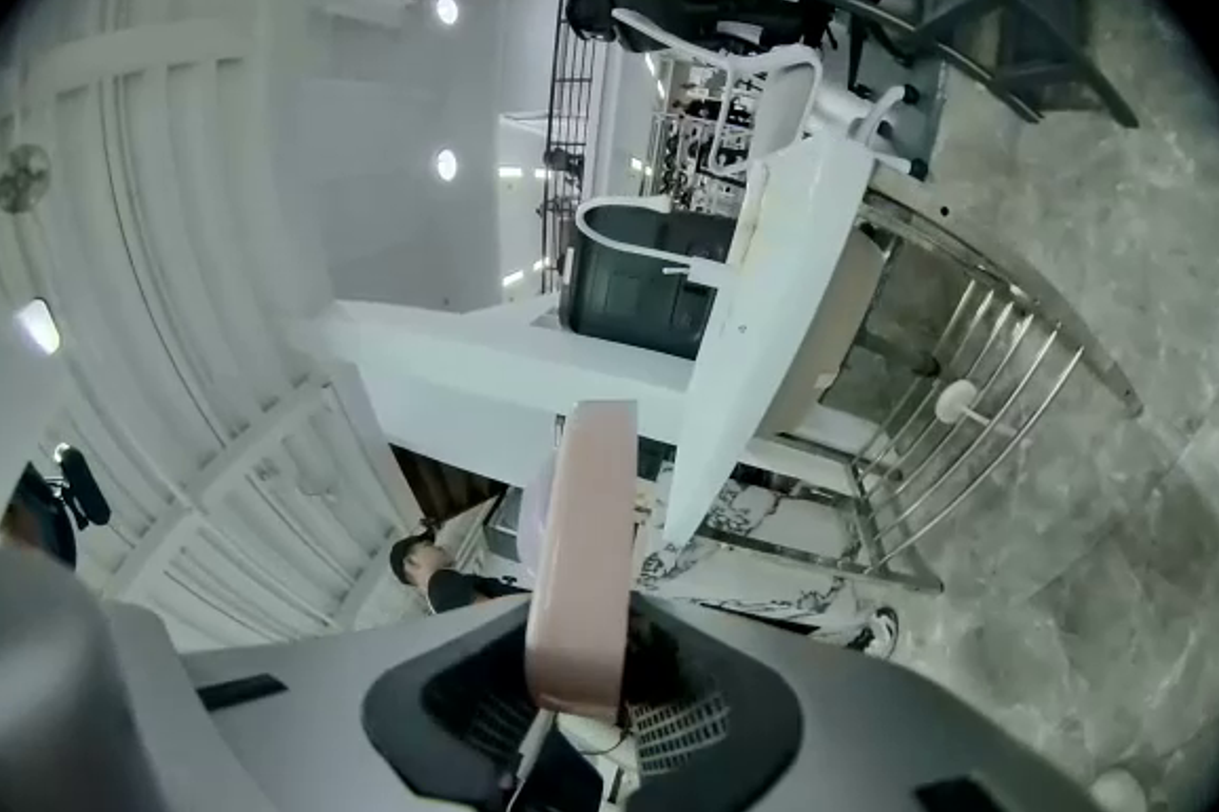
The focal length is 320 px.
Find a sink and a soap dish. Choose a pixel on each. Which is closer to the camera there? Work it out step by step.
Sink: at (648, 294), depth ≈ 109.5 cm
Soap dish: at (583, 536), depth ≈ 9.3 cm
Comparison: 9.3 < 109.5
Answer: soap dish
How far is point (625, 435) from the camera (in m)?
0.105
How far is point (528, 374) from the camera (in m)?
1.085
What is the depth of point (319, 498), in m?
1.891
